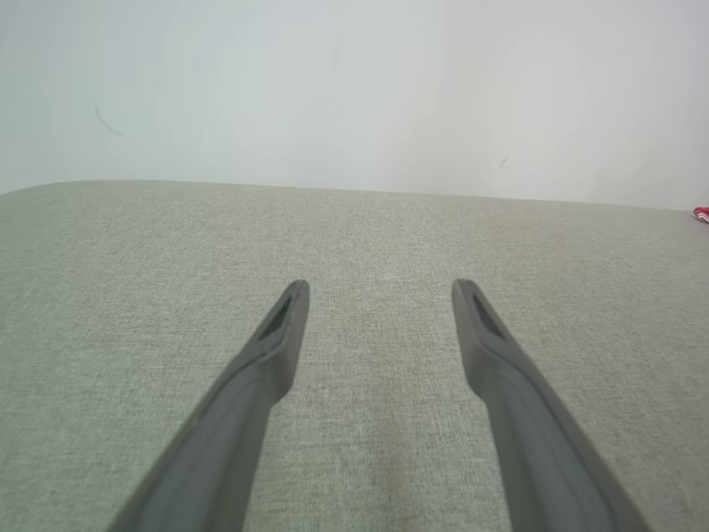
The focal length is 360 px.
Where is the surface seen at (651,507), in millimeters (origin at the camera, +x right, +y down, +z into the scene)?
(112, 93, 128)

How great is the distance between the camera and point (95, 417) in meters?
0.14

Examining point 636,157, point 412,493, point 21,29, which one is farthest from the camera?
point 636,157

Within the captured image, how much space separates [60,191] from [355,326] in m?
0.32

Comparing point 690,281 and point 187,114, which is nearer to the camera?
point 690,281

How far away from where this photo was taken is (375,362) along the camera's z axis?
0.17 meters

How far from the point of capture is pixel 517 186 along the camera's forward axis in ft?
1.76

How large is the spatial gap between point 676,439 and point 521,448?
15.1cm

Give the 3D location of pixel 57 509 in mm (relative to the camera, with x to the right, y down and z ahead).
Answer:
(-99, 82, 120)

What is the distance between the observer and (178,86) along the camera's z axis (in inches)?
17.29

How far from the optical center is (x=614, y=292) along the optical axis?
23.0 cm

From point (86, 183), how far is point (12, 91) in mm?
213

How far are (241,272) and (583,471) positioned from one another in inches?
7.86

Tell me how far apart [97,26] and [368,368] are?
50.0 centimetres

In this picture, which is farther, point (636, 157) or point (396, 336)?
point (636, 157)

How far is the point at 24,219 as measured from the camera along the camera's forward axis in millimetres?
274

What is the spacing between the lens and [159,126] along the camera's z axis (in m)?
0.46

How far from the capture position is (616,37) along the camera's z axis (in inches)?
17.03

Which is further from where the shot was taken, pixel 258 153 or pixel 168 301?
pixel 258 153

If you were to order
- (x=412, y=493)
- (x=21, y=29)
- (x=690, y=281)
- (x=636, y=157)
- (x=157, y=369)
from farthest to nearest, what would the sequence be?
(x=636, y=157) → (x=21, y=29) → (x=690, y=281) → (x=157, y=369) → (x=412, y=493)

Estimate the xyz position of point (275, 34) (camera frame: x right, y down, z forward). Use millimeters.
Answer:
(-95, -274, 417)

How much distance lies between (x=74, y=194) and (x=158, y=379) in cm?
25.4

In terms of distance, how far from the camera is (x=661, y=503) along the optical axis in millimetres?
129
